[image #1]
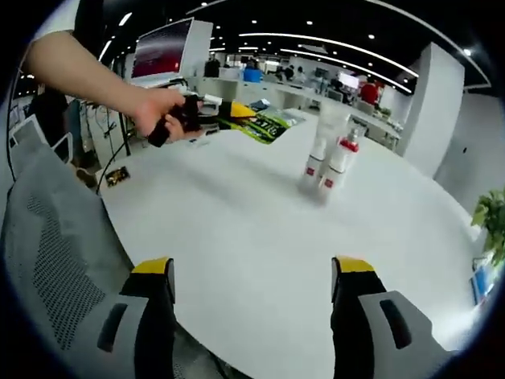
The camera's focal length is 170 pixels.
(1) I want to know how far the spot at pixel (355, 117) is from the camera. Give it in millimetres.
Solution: 1974 mm
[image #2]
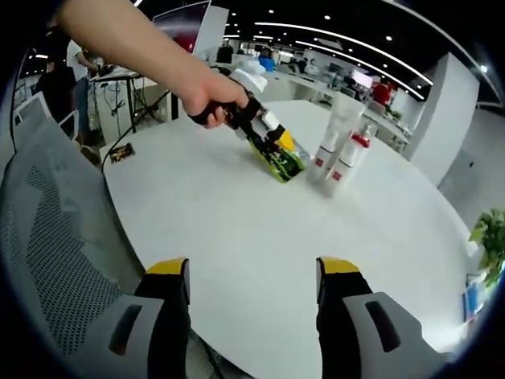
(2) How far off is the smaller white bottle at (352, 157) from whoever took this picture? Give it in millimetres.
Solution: 260 mm
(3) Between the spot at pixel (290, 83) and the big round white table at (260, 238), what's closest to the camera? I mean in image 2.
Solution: the big round white table at (260, 238)
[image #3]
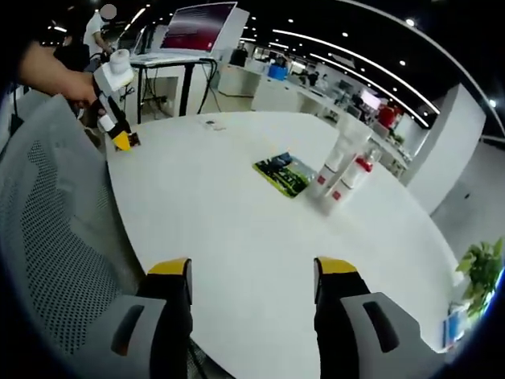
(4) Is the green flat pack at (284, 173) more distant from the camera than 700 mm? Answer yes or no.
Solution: no
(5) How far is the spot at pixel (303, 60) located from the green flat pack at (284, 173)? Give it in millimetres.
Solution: 5864 mm
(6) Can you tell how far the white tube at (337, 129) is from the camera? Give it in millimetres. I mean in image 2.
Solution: 265 mm
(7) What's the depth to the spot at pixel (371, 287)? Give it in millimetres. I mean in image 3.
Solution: 228 mm
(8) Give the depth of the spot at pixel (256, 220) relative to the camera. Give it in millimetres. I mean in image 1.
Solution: 282 mm
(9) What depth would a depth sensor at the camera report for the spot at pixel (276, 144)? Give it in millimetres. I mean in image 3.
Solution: 507 mm
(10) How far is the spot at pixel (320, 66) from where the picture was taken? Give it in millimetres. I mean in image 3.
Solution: 4134 mm
